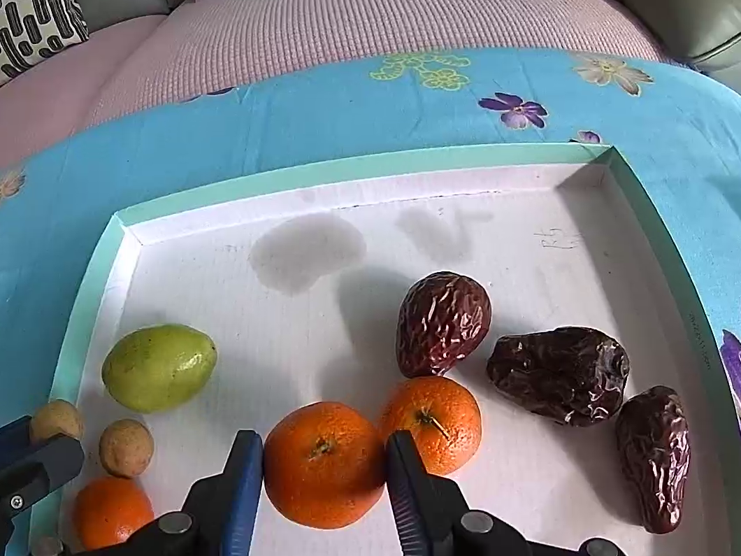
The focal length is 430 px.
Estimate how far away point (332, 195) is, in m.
0.221
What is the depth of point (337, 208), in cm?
22.7
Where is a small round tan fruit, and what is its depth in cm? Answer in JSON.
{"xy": [125, 443], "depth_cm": 16.4}
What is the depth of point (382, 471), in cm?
11.8
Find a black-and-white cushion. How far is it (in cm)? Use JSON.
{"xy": [20, 30], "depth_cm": 54.2}
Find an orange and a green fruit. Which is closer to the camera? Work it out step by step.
Orange: pixel (323, 456), depth ≈ 11.4 cm
Green fruit: pixel (156, 368), depth ≈ 16.3 cm
Depths: 11.4 < 16.3
Closer to the camera: orange
